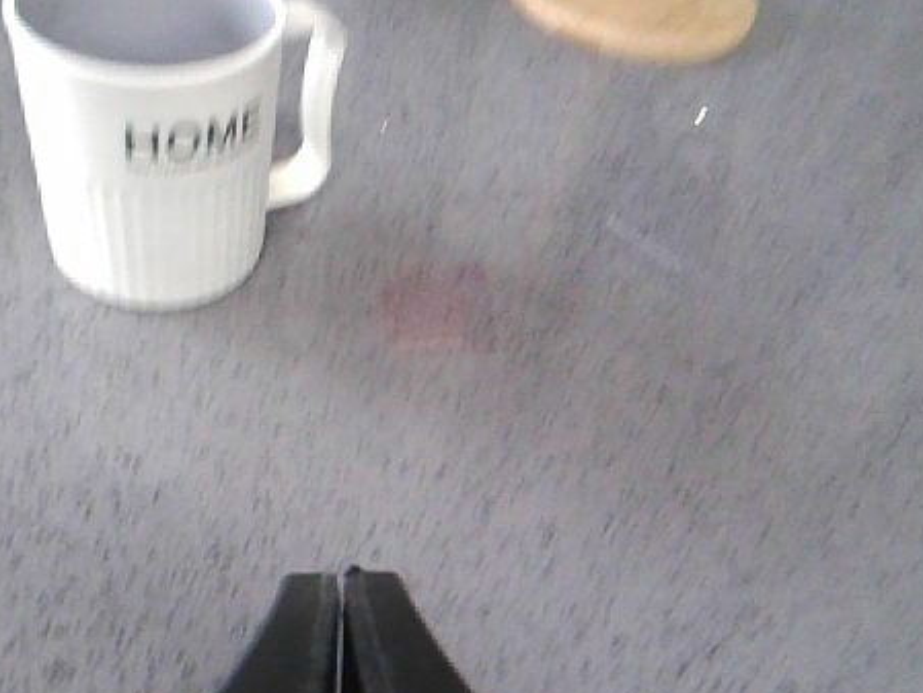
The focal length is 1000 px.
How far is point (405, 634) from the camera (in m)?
0.096
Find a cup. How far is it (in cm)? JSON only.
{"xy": [144, 35], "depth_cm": 32.2}
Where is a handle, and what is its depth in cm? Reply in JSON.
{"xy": [294, 177], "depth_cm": 35.0}
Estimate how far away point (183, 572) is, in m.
0.260
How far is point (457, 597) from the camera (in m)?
0.263
